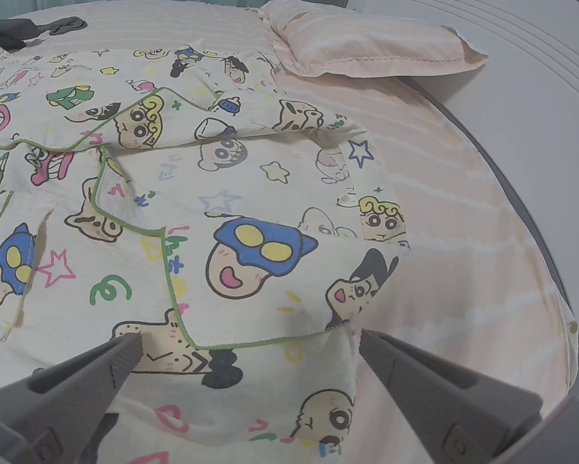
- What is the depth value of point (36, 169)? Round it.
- Roughly 4 inches
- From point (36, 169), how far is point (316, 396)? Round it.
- Roughly 9 inches
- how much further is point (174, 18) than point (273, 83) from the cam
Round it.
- Roughly 6 inches
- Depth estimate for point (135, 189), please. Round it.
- Roughly 5 inches
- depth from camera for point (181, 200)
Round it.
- Roughly 5 inches
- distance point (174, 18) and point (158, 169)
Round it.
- Roughly 24 inches
